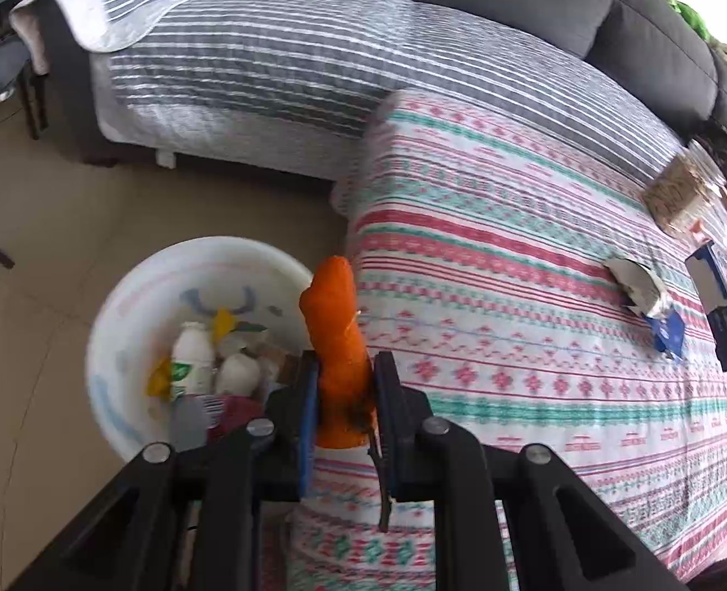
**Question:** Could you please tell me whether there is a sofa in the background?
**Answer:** Yes, there is a sofa at the back of the scene.

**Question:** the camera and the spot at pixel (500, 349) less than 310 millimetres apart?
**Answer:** Yes

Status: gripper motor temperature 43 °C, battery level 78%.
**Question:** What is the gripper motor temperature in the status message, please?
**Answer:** It is 43 °C.

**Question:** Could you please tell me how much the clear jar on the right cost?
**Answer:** Sorry, I can't tell its price.

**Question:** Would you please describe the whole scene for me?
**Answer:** A black gripper is holding an orange, elongated object beside a table covered with a patterned cloth. To the left, a round white container on the tiled floor holds a mix of small items. Behind them is a dark sofa with a striped cover, and a few more items lie on the right side of the table.

